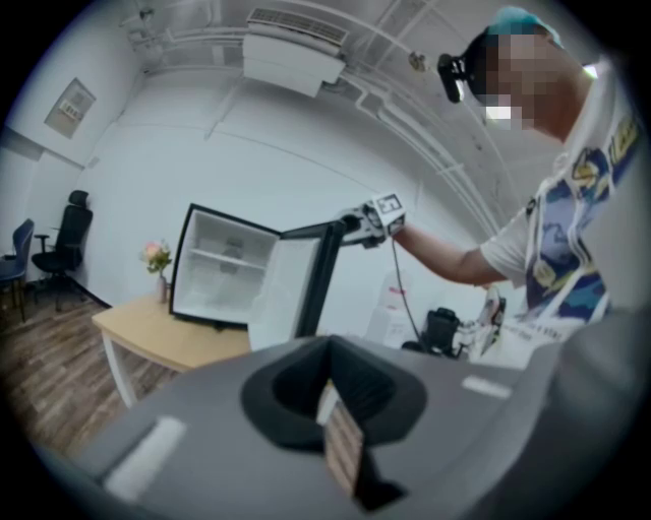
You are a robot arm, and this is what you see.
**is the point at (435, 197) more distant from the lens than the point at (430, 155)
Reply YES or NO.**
YES

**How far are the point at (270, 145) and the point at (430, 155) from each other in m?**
1.81

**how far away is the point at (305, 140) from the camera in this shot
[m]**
1.37

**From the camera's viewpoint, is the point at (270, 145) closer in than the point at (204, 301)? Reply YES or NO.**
NO

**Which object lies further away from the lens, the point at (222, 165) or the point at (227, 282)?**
point at (222, 165)

